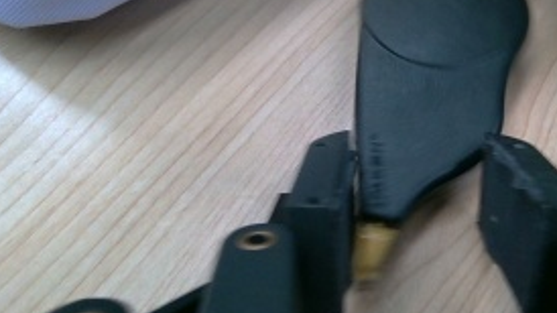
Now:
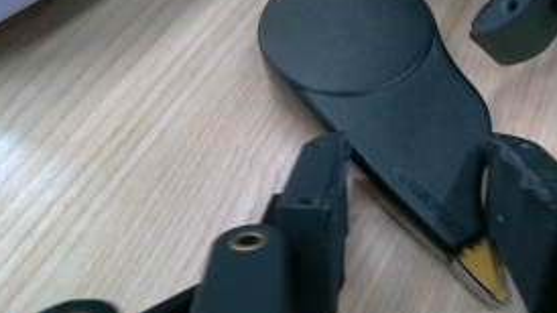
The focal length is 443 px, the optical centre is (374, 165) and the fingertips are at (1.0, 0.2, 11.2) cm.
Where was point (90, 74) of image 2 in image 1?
[185, 66]
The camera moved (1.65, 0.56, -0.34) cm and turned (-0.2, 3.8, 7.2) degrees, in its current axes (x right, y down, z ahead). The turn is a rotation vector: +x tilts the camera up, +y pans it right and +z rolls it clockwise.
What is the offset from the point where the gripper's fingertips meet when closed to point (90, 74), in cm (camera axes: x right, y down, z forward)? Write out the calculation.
Match in image 1: (185, 66)
Lens distortion: small
With the camera's turn undone = (185, 66) rotated by (0.2, -3.8, -7.2) degrees = (138, 88)
Parallax in x = 138 - 90 = 48 px
Pixels from centre = 138 - 374 = -236 px
Depth = (focal length * move right - pixels from centre * move ahead) / parallax = (443 * 1.65 - (-236) * (-0.34)) / 48 = (730.95 - 80.24) / 48 = 650.71 / 48 = 13.6 cm
Right of the camera = (x - centre x) * depth / focal length = (90 - 374) * 13.6 / 443 = -8.7 cm
Down from the camera = (y - centre y) * depth / focal length = (74 - 165) * 13.6 / 443 = -2.8 cm
Offset = (right, down, depth) - fingertips = (-8.7, -2.8, 13.6) - (1.0, 0.2, 11.2) = (-9.7, -3.0, 2.4) cm
If I closed now, would that point be between the fingertips? no
